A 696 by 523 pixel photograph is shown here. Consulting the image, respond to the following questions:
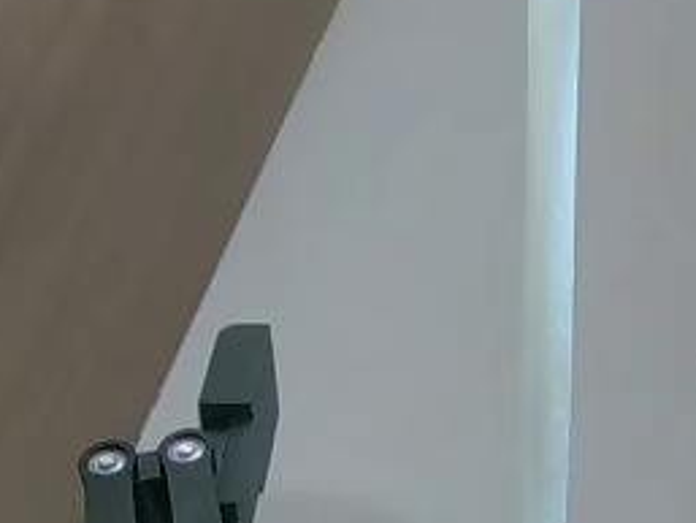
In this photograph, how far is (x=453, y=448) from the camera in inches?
26.33

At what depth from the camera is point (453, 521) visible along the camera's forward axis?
662 mm

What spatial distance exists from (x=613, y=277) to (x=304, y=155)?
227 mm

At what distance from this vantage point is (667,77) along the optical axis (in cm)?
65.8

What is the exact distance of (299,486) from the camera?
699 millimetres

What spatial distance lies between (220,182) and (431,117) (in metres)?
0.145

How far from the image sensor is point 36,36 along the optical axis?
0.480 m

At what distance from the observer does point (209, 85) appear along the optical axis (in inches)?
25.15

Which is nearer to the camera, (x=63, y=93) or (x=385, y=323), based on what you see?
(x=63, y=93)

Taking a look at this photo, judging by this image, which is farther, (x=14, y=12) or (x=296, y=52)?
(x=296, y=52)

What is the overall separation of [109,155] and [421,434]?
257 millimetres

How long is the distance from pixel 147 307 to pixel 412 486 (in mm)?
197

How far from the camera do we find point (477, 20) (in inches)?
28.07

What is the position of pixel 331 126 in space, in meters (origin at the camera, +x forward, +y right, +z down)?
(0.736, -0.011, -0.094)

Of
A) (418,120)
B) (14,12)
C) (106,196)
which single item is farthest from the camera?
(418,120)

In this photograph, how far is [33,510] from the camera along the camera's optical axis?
65.6 cm

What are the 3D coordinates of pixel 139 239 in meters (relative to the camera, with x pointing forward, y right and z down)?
(0.638, -0.120, -0.014)
